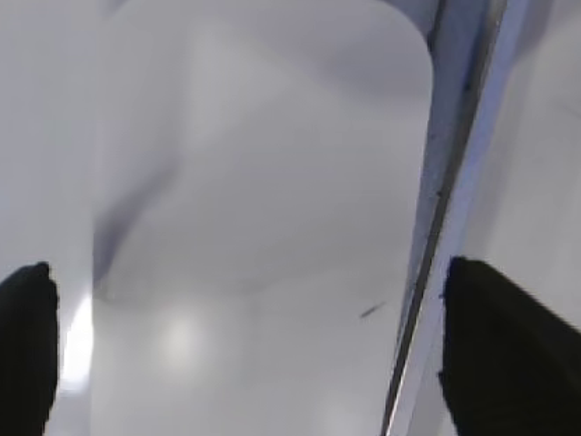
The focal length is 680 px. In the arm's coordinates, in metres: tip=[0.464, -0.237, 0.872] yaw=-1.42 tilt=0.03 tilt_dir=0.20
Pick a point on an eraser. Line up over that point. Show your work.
Eraser: at (257, 273)
Going straight down, the gripper lands at: (245, 250)
Error right in the picture ≈ 0.003 m
Error up in the picture ≈ -0.006 m
Picture right, in the arm's axes = (cos(yaw), sin(yaw)) = (cos(-1.42), sin(-1.42)) = (0.150, -0.989)
Picture up, in the arm's axes = (-sin(yaw), cos(yaw)) = (0.989, 0.150)
Move = error right * picture right + error up * picture up = 0.003 * (0.150, -0.989) + (-0.006) * (0.989, 0.150) = (-0.005, -0.004) m
New position = tip + move = (0.464, -0.237) + (-0.005, -0.004) = (0.459, -0.241) m
Length of the move = sqrt((-0.005)^2 + (-0.004)^2) = 0.006 m
Lined up before moving (within 0.02 m)? 0.006 < 0.02, so yes
